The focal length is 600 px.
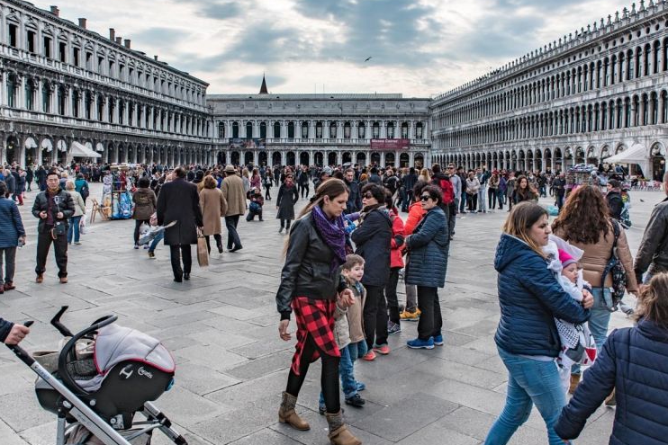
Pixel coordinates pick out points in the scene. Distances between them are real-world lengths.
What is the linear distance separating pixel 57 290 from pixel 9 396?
385 cm

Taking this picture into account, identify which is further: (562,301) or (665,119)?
(665,119)

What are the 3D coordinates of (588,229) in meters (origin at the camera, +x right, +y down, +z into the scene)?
(1.84, 0.05, 4.38)

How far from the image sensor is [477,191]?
72.9 ft

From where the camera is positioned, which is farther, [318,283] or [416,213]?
[416,213]

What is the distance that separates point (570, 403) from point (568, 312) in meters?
0.48

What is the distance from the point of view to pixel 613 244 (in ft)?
14.6

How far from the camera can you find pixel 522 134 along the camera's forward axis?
2507 inches

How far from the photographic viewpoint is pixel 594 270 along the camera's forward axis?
445cm

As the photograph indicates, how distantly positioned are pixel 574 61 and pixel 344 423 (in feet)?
184

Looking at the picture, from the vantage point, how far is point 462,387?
4.82 m

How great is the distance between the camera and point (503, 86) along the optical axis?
6885 cm

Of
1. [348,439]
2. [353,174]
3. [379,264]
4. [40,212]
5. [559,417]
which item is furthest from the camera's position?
[353,174]

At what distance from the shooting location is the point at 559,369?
3202 millimetres

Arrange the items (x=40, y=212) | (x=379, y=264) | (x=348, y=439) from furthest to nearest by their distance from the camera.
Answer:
1. (x=40, y=212)
2. (x=379, y=264)
3. (x=348, y=439)

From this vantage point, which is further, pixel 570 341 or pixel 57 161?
pixel 57 161

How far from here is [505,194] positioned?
90.8 ft

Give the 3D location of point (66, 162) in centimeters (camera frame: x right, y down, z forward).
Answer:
(-2001, -451, 4461)

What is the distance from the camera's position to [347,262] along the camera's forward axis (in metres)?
4.43

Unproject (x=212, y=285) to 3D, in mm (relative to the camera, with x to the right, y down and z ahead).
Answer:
(-1730, 898, 8601)

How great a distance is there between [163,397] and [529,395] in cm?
272

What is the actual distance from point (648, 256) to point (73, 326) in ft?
18.2

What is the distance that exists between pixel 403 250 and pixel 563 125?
54.0 m
